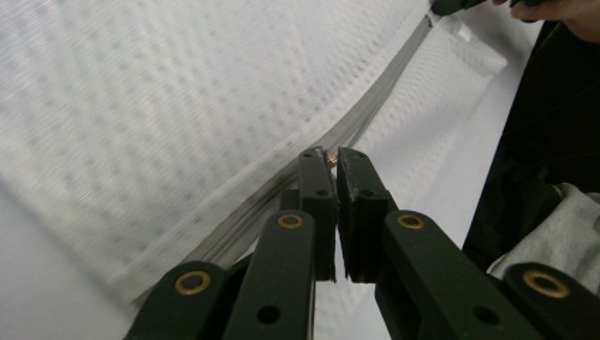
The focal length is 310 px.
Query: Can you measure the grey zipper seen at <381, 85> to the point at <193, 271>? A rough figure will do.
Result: 16cm
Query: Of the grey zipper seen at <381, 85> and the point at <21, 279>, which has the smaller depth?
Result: the point at <21, 279>
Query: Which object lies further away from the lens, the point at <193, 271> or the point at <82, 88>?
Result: the point at <82, 88>
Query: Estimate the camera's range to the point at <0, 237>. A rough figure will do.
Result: 9cm
